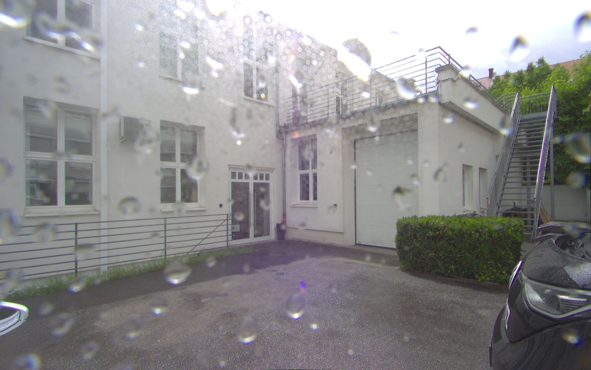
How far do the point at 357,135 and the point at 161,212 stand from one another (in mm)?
6400

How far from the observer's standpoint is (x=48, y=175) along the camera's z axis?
15189 millimetres

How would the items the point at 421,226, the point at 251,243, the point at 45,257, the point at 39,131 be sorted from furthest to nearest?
the point at 251,243, the point at 39,131, the point at 45,257, the point at 421,226

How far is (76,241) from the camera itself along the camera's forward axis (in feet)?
18.7

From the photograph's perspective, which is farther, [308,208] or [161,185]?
[308,208]

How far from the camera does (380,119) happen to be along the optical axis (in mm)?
8647

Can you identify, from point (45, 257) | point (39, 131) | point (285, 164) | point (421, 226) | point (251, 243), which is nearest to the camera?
point (421, 226)

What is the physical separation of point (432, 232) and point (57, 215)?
26.0 feet

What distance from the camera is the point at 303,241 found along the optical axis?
35.3 ft

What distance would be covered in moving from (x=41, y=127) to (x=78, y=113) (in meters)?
0.89

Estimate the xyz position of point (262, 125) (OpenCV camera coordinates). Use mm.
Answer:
(-1196, -2282, 10940)

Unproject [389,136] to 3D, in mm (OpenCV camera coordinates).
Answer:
(2860, -1586, 9252)

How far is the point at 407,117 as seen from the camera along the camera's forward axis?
27.2ft

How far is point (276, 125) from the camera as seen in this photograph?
11.4m

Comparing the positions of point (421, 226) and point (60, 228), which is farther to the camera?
point (60, 228)

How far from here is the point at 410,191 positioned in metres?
8.76

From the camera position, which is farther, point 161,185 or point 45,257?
point 161,185

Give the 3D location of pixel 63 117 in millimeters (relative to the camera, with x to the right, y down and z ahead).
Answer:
(-5499, -1666, 7161)

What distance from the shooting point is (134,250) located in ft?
25.7

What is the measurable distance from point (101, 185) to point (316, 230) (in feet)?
20.9

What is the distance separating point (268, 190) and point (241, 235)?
8.08 feet

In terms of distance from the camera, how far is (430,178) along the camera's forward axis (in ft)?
25.1

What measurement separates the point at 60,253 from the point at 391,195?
8598 millimetres
